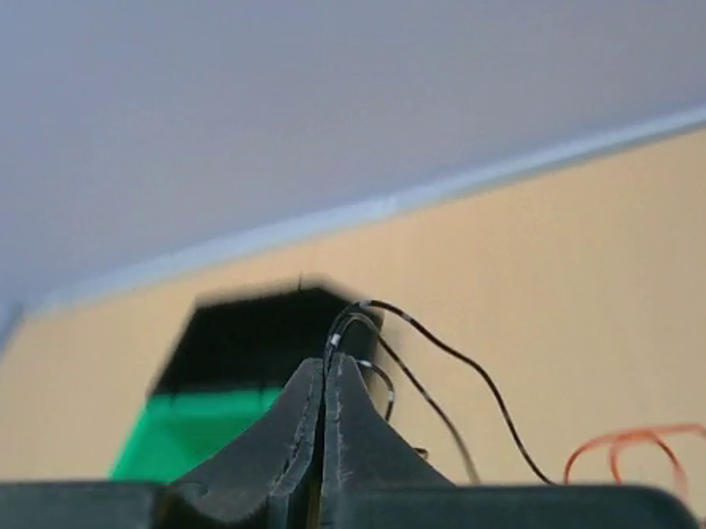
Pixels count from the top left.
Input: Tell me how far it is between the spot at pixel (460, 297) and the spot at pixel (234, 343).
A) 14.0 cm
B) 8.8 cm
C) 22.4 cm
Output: C
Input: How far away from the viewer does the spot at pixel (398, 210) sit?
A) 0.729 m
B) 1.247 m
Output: A
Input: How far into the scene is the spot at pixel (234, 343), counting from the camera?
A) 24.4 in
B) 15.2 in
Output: A
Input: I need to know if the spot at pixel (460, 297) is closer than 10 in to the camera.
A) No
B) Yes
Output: A
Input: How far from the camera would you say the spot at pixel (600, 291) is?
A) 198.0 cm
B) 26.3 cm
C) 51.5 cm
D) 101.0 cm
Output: C
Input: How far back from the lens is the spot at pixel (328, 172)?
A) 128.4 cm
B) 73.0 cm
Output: B
